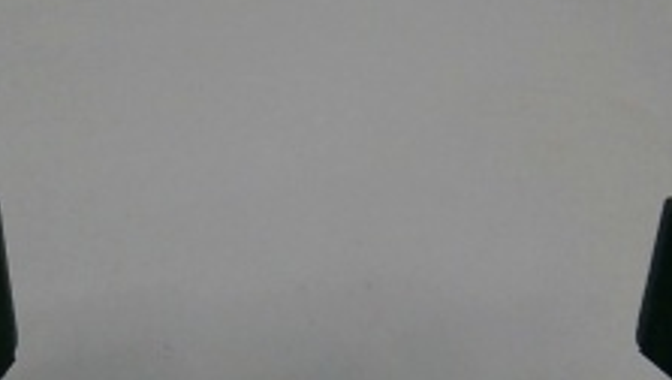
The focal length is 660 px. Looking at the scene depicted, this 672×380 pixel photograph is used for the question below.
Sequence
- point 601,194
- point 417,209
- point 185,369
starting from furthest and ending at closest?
point 601,194
point 417,209
point 185,369

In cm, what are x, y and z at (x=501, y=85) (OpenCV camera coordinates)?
(5.7, -3.6, 23.4)

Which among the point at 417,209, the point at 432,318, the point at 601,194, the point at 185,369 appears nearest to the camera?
the point at 185,369

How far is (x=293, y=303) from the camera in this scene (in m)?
0.16

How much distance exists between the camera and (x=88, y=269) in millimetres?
152

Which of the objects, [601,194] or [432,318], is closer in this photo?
[432,318]

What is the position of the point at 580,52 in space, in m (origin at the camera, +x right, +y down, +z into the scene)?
(0.092, -0.052, 0.258)

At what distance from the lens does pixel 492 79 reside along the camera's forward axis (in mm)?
236

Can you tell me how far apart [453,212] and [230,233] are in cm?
6.4

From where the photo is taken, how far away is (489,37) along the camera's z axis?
252 millimetres

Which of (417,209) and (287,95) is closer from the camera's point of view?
(417,209)

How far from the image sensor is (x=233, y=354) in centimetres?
14.6

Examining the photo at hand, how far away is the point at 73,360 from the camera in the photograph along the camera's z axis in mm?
136

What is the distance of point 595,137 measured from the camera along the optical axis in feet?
0.74

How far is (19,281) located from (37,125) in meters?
0.05

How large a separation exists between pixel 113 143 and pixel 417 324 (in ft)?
0.32

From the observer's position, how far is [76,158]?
0.17 meters

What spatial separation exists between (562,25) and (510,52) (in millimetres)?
35

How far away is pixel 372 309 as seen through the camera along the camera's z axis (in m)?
0.16

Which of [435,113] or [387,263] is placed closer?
[387,263]

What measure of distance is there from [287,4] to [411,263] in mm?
117

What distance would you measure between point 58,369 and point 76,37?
0.380 feet

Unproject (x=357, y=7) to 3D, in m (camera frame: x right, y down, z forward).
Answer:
(0.007, -0.068, 0.248)
